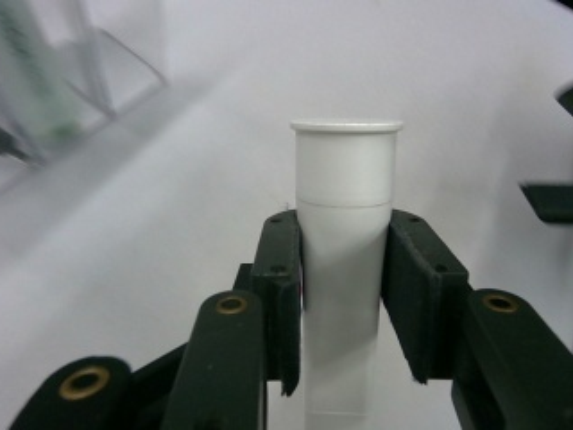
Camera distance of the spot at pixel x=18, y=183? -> Its depth is about 18.6cm.
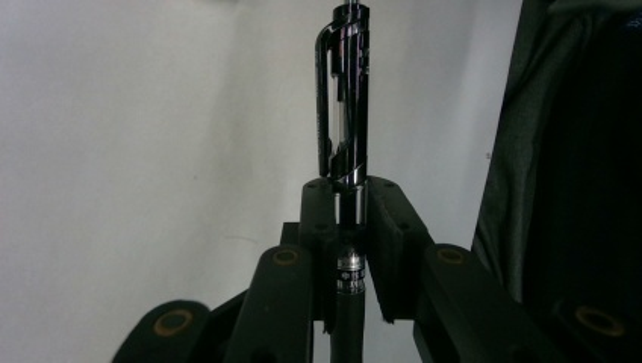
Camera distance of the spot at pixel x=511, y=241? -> Its depth is about 25.2cm.
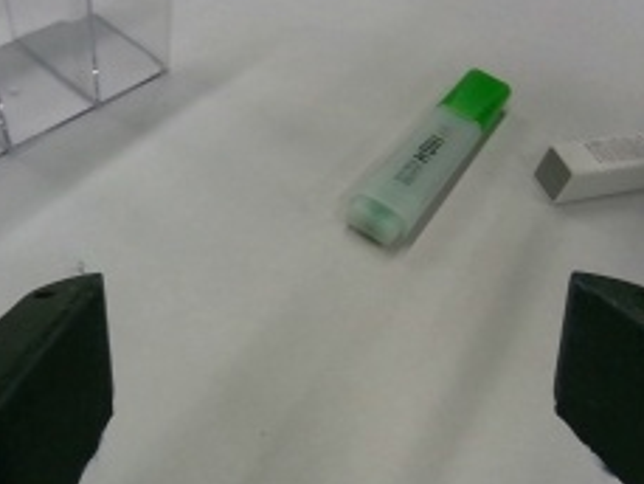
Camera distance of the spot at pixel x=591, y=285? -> Its depth is about 9.4cm.
